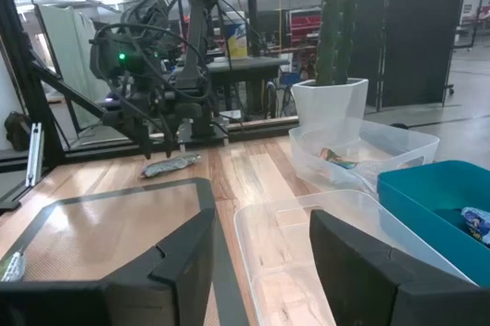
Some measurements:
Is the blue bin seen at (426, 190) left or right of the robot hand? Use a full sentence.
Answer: Relative to the gripper, the blue bin seen at (426, 190) is on the right.
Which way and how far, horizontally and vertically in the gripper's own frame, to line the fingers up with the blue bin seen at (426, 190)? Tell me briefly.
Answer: Move 24.0 cm to the right and 11.1 cm down.
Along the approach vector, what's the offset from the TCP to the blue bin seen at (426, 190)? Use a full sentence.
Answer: Along where the gripper points, the separation between its tips and the blue bin seen at (426, 190) is 26.5 cm.
